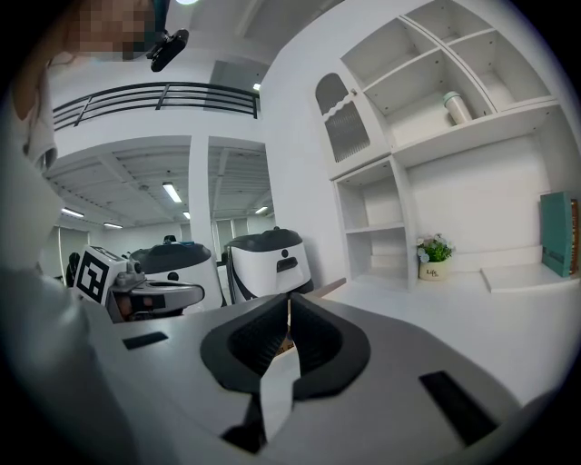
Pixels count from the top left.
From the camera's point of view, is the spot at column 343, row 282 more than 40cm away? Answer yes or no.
yes
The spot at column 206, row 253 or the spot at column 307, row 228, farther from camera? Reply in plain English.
Of the spot at column 206, row 253 and the spot at column 307, row 228, the one farther from the camera is the spot at column 307, row 228.
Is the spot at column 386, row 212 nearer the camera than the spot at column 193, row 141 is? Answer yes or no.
yes
